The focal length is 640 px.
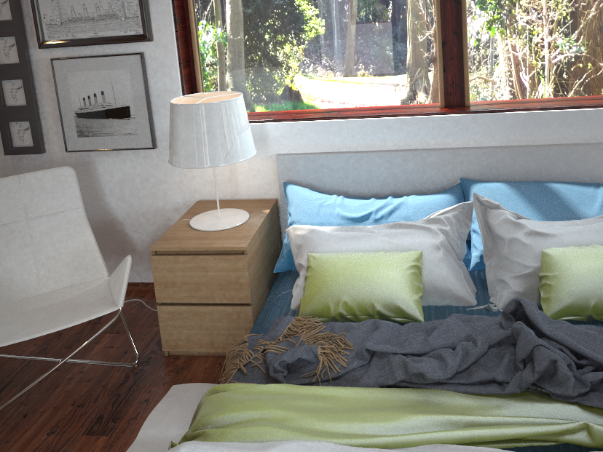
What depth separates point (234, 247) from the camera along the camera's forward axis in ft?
8.95

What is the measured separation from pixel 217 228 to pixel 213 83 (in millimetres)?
837

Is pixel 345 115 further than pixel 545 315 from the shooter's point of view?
Yes

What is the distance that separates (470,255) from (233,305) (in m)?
1.05

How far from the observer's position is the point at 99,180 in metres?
3.44

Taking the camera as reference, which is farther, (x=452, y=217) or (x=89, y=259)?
(x=89, y=259)

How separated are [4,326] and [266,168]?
134cm

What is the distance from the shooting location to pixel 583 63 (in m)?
2.92

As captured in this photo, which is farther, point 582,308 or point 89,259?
point 89,259

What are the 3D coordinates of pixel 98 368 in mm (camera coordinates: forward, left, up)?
(2950, 879, -604)

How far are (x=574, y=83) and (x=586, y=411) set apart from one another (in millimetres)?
1719

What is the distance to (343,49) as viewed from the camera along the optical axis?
3.09 metres

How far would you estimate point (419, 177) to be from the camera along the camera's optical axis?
3.08m

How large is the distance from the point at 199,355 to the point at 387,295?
3.23ft

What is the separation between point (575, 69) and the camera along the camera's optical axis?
2.93 metres

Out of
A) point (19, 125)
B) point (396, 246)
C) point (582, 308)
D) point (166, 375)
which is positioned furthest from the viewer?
point (19, 125)

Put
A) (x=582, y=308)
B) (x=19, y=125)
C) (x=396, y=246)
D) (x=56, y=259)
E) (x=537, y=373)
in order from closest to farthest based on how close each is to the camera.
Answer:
(x=537, y=373) < (x=582, y=308) < (x=396, y=246) < (x=56, y=259) < (x=19, y=125)

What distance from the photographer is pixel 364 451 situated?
1752 mm

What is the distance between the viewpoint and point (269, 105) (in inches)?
129

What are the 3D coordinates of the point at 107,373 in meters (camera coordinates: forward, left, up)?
(2.91, 0.83, -0.61)

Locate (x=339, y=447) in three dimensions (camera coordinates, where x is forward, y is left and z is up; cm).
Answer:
(177, -10, -55)

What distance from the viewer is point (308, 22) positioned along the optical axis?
10.1 feet

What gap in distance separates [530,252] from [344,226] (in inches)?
30.3
